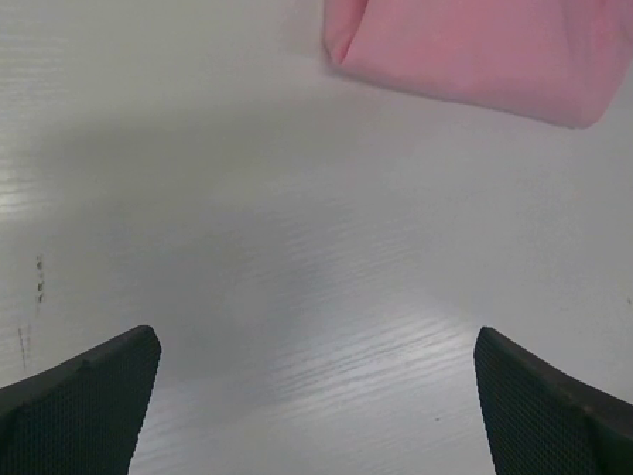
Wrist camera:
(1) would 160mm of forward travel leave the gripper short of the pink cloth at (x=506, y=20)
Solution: Yep.
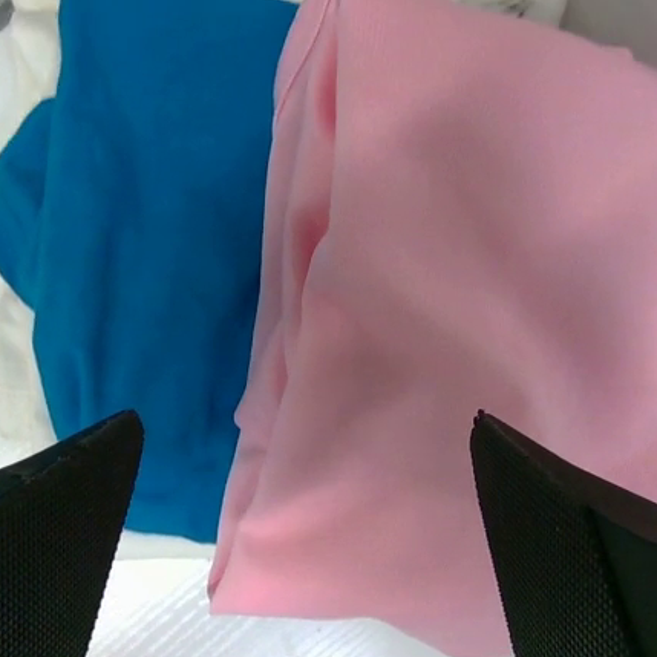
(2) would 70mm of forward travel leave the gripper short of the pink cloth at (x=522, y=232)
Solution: Nope.
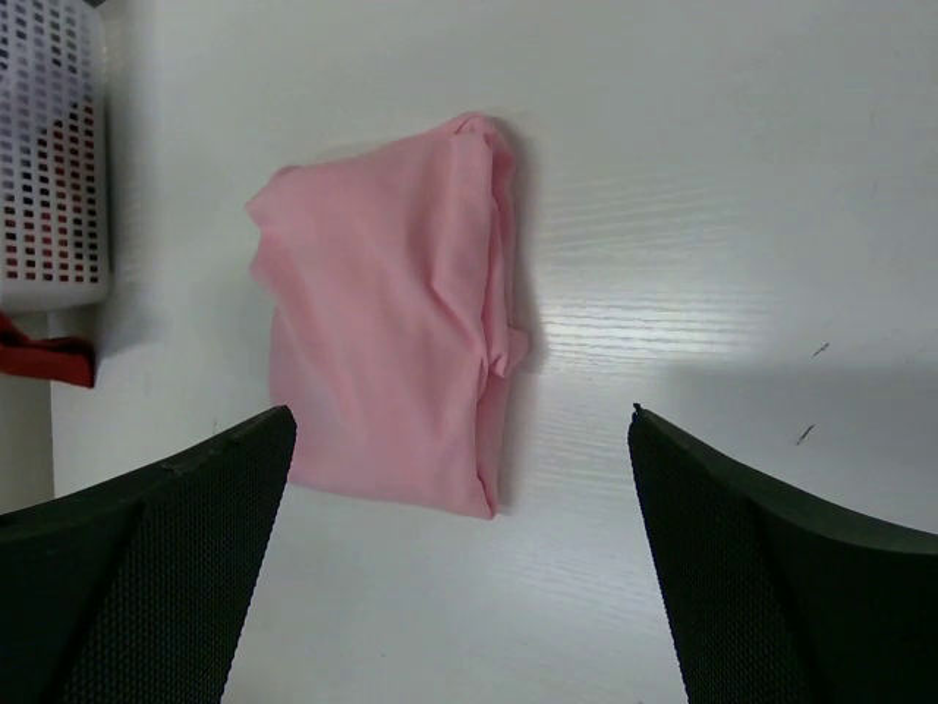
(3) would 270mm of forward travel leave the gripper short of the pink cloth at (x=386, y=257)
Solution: Nope.
